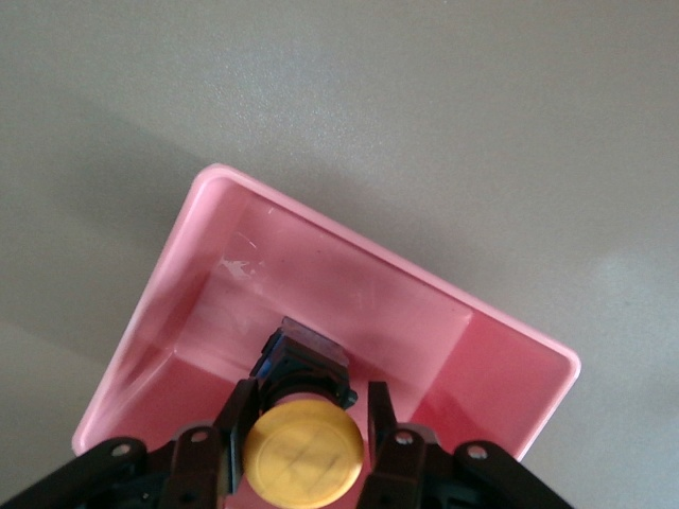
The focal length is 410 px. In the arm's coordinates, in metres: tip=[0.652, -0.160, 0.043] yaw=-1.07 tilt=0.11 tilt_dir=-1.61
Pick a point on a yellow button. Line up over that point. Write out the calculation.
Yellow button: at (302, 453)
Where the gripper would land: (315, 405)
Error right in the image: about -0.006 m
Error up in the image: about 0.004 m
Image right, in the arm's axes = (cos(yaw), sin(yaw)) = (cos(-1.07), sin(-1.07)) = (0.480, -0.877)
Image up, in the arm's axes = (-sin(yaw), cos(yaw)) = (0.877, 0.480)
Move = error right * image right + error up * image up = -0.006 * (0.480, -0.877) + 0.004 * (0.877, 0.480) = (0.001, 0.007) m
Target = tip + move = (0.652, -0.160) + (0.001, 0.007) = (0.653, -0.153) m
Length of the move = sqrt(0.001^2 + 0.007^2) = 0.007 m
Lined up to begin with (within 0.02 m)? 0.007 < 0.02, so yes
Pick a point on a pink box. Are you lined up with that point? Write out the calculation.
Pink box: at (250, 259)
Where the gripper would land: (315, 405)
Error right in the image: about -0.028 m
Error up in the image: about 0.053 m
Image right, in the arm's axes = (cos(yaw), sin(yaw)) = (cos(-1.07), sin(-1.07)) = (0.480, -0.877)
Image up, in the arm's axes = (-sin(yaw), cos(yaw)) = (0.877, 0.480)
Move = error right * image right + error up * image up = -0.028 * (0.480, -0.877) + 0.053 * (0.877, 0.480) = (0.033, 0.050) m
Target = tip + move = (0.652, -0.160) + (0.033, 0.050) = (0.685, -0.110) m
Length of the move = sqrt(0.033^2 + 0.050^2) = 0.060 m
Lined up (within 0.02 m)? 0.060 >= 0.02, so no
